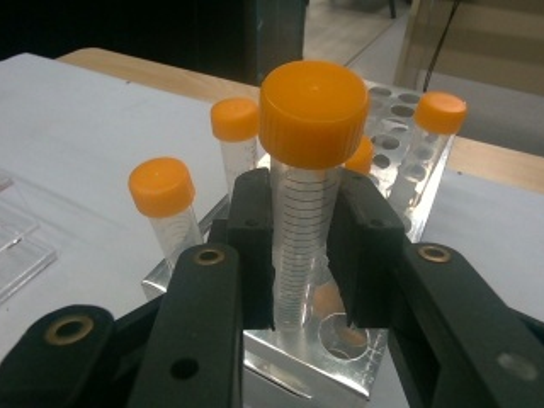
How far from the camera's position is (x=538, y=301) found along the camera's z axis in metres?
0.24

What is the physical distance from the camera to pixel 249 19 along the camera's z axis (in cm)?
144.0

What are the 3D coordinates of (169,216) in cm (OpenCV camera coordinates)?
(-3.5, 0.4, 12.6)

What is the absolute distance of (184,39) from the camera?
143.7 cm

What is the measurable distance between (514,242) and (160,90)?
0.40 metres

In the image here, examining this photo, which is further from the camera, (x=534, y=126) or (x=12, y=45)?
(x=534, y=126)

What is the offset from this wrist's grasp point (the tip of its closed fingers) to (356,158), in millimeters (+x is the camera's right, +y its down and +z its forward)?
(20, -24, 14)

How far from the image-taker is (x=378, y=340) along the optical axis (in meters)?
0.14

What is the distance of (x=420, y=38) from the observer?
51.96 inches

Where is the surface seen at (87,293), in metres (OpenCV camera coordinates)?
(-0.119, 0.057, 0.236)

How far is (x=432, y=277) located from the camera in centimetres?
6.7

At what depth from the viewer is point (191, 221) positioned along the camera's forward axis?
0.450 feet

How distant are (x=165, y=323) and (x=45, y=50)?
1.15 metres

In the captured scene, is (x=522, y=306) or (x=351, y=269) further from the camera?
(x=522, y=306)

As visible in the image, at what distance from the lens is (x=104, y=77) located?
0.48 meters

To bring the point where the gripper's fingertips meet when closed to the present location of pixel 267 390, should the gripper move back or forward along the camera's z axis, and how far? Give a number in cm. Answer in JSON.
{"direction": "forward", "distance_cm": 5.0}

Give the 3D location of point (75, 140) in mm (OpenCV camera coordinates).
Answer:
(-196, -64, 367)

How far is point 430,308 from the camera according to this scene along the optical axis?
0.201 feet

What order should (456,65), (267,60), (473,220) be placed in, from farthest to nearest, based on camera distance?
1. (267,60)
2. (456,65)
3. (473,220)

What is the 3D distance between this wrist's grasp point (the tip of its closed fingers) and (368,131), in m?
0.16

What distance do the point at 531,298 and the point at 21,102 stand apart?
524 mm

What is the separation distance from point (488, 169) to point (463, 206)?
10.1cm

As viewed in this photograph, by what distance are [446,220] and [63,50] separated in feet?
3.66

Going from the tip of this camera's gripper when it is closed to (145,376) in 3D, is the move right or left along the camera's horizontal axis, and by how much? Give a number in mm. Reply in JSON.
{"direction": "left", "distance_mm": 26}

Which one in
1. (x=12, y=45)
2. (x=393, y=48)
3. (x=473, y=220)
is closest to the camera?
(x=473, y=220)

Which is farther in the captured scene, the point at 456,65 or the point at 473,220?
the point at 456,65

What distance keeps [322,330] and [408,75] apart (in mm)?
1484
